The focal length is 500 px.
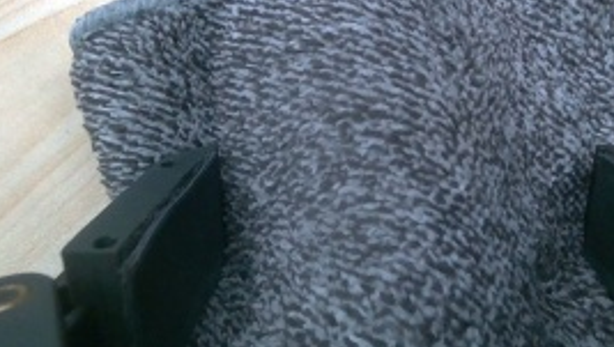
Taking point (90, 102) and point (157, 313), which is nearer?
point (157, 313)

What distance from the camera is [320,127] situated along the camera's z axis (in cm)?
7.9

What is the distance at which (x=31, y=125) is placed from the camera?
0.123 metres

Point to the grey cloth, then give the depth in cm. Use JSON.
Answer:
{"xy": [375, 134], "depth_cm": 7.5}

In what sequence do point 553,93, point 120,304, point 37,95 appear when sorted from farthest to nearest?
point 37,95 > point 553,93 > point 120,304

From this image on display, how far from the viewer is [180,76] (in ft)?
0.308

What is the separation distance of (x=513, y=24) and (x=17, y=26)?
123 mm

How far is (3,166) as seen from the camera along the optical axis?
11.9 centimetres

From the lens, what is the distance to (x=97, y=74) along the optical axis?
9.2cm

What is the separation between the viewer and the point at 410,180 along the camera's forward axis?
7.1cm

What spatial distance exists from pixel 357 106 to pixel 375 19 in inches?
0.67

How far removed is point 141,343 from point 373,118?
1.74 inches

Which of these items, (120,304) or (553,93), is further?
(553,93)

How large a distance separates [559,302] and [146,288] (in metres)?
0.064

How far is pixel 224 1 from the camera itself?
0.092m

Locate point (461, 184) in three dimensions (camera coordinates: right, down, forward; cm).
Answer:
(2.3, 0.2, 7.2)

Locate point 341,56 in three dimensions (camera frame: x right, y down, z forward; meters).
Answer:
(0.006, -0.019, 0.081)

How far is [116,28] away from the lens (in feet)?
0.301
